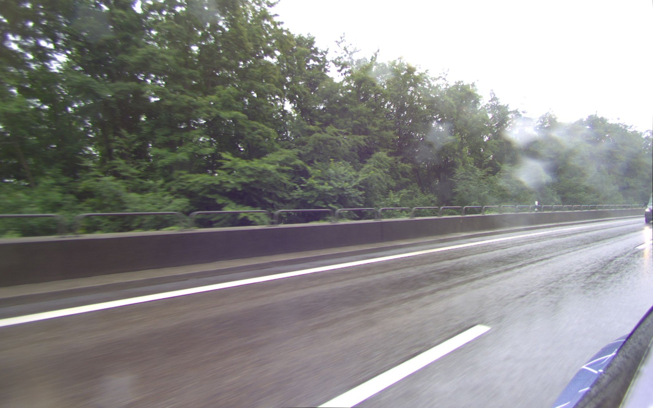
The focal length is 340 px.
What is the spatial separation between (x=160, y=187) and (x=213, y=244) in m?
9.43

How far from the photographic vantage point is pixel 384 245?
1031 cm

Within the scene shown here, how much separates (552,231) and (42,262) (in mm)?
19899

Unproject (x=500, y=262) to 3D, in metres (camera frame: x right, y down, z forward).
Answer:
(4.41, 1.49, 8.35)

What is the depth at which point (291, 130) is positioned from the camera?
71.2 ft

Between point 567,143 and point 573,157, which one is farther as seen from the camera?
point 567,143

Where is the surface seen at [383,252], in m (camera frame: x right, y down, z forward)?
(1.79, 1.46, 9.84)

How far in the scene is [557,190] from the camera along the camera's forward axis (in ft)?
130

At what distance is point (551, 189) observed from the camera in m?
39.5

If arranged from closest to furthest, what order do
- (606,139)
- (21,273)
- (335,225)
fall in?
(21,273)
(335,225)
(606,139)

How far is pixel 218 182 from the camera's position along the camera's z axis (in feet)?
43.8

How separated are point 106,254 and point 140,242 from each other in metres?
0.61

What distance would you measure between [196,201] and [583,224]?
24.0 m

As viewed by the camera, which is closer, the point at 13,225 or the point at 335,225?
the point at 335,225

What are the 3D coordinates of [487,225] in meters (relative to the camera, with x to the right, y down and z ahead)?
(7.98, 1.19, 16.25)

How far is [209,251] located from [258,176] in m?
7.46

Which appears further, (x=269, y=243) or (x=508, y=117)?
(x=508, y=117)

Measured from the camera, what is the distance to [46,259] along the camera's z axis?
5.70 metres

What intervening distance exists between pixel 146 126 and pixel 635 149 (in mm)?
79193

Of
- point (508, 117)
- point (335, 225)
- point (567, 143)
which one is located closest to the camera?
point (335, 225)

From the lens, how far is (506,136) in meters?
44.1

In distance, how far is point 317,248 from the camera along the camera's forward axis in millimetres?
9500

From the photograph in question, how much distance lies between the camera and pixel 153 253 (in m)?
6.77
